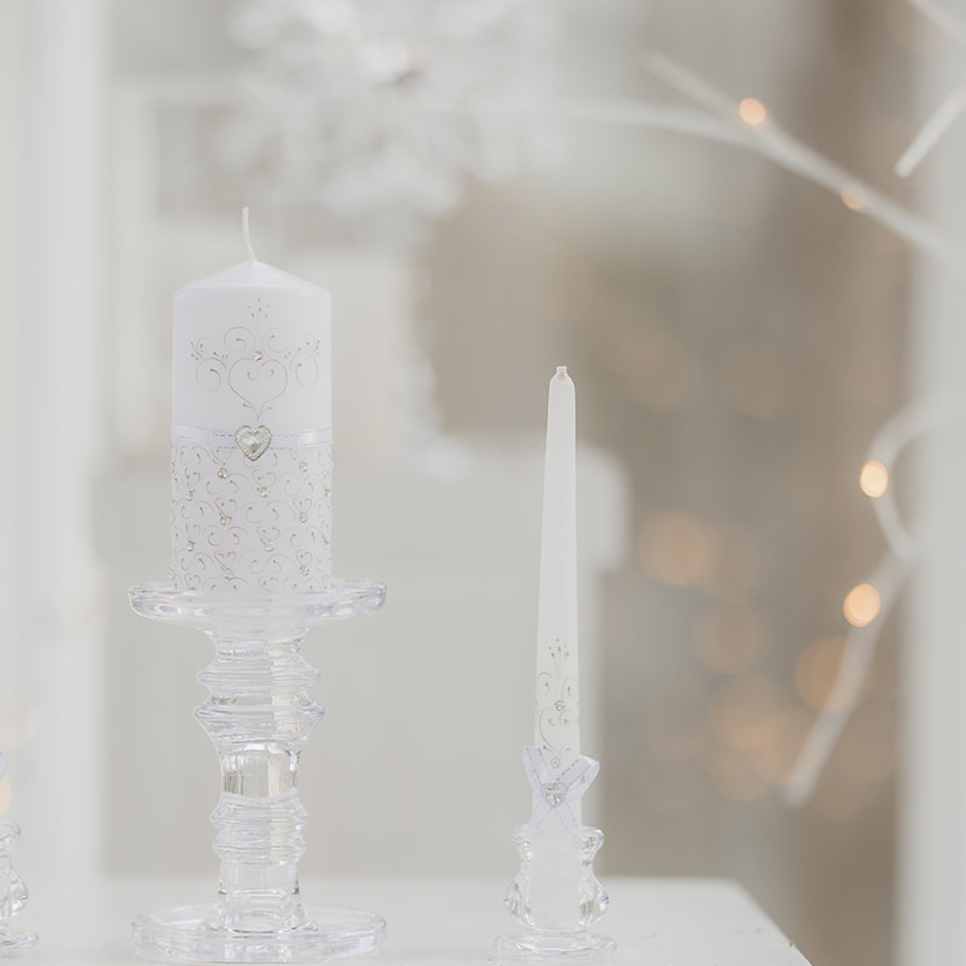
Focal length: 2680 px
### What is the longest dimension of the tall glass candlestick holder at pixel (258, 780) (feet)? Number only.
0.6

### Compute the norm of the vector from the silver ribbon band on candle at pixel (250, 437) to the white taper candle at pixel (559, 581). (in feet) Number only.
0.5

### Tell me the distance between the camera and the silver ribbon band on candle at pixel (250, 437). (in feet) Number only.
4.0

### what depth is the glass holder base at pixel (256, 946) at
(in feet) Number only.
4.1

